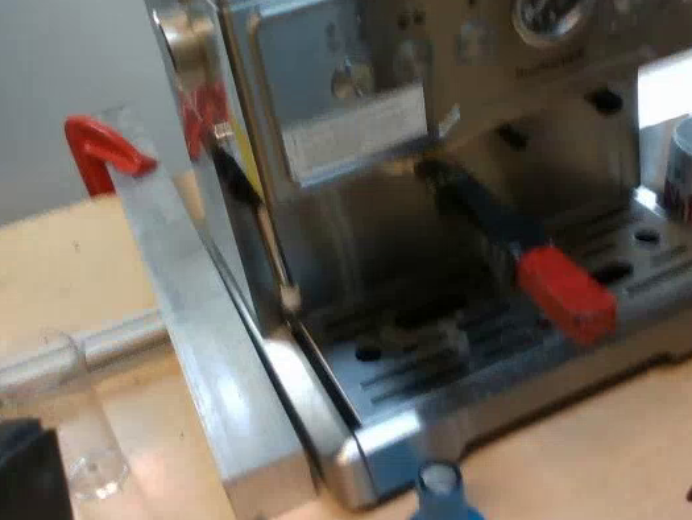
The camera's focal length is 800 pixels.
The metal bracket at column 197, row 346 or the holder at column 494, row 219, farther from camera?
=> The metal bracket.
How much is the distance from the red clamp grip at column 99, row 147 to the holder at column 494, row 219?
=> Roughly 0.50m.
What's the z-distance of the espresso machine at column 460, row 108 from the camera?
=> Roughly 0.39m.
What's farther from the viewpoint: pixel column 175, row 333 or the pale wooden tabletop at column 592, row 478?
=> Pixel column 175, row 333.
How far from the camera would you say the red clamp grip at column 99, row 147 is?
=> Roughly 0.77m.
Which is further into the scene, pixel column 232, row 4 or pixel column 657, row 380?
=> Pixel column 657, row 380.
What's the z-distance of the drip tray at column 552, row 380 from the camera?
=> Roughly 0.50m.
